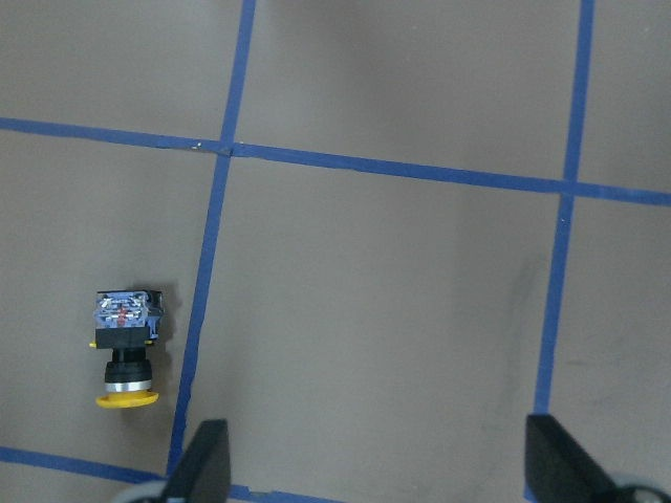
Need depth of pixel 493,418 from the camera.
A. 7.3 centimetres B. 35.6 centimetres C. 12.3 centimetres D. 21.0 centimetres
B
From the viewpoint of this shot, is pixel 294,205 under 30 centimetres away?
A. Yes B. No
B
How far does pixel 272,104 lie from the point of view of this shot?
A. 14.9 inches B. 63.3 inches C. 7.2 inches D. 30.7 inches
A
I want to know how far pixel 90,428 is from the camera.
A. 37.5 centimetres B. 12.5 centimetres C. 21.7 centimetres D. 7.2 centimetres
A
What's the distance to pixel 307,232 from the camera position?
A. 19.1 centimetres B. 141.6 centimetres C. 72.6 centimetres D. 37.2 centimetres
D
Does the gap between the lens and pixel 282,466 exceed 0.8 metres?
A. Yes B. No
B
